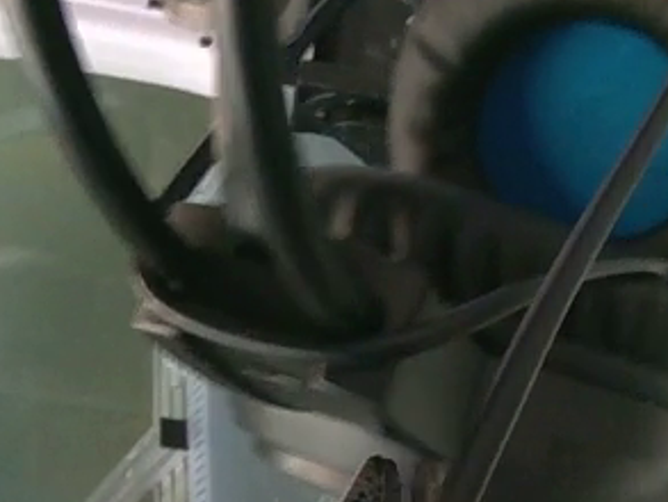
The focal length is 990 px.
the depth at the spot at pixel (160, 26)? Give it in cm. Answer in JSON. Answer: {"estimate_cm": 46.0}
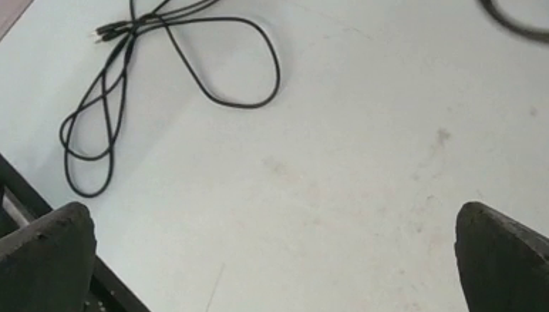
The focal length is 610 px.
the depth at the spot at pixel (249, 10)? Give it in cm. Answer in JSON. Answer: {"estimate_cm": 60.8}
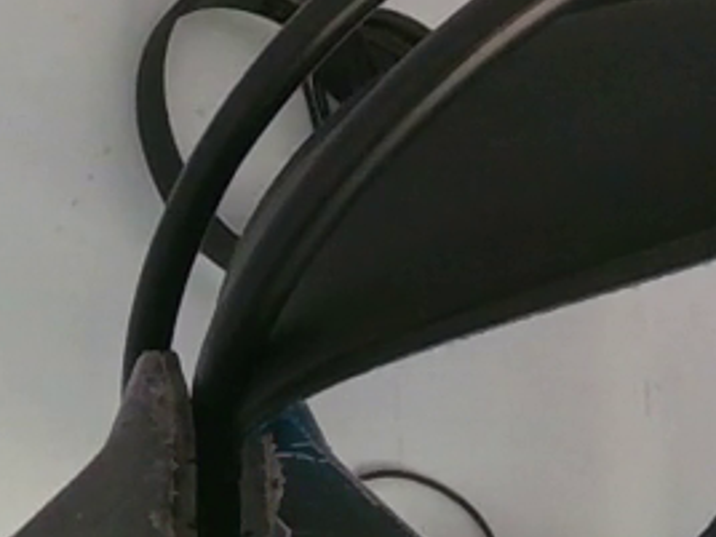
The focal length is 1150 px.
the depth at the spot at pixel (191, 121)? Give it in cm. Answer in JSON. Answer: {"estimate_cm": 53.5}
